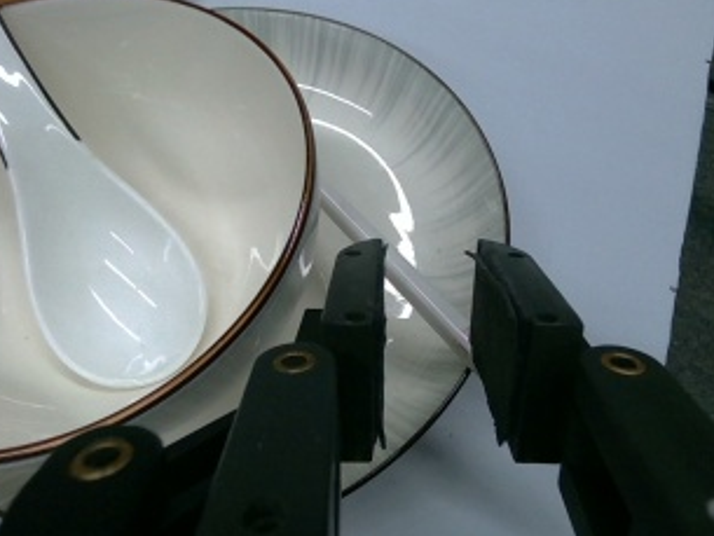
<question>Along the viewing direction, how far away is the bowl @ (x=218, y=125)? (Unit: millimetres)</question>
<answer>148 mm</answer>
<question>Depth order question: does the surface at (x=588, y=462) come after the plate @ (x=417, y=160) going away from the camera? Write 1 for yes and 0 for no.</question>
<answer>0</answer>
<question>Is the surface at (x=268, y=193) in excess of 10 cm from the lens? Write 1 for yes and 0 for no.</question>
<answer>1</answer>
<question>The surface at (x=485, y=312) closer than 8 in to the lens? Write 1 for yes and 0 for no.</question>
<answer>1</answer>
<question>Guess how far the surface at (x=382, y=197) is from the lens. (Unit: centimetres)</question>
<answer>17.9 cm</answer>
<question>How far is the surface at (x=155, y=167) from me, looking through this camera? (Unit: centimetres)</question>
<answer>16.2 cm</answer>
